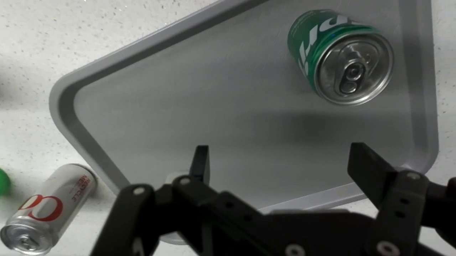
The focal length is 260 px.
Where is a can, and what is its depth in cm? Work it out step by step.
Pixel: (341, 50)
Endpoints: (322, 97), (354, 20)
Apparent span = √((354 - 322)² + (97 - 20)²) = 83 px
True span ≈ 5.6 cm
Distance = focal length × true span / apparent span = 260 × 5.6 / 83 = 17.5 cm
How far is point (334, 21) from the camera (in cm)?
19.1
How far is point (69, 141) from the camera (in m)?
0.324
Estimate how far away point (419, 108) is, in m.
0.299
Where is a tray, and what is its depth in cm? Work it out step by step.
Pixel: (203, 85)
Endpoints: (50, 106), (436, 106)
Apparent span = 436 - 50 = 386 px
True span ≈ 43.5 cm
Distance = focal length × true span / apparent span = 260 × 43.5 / 386 = 29.3 cm
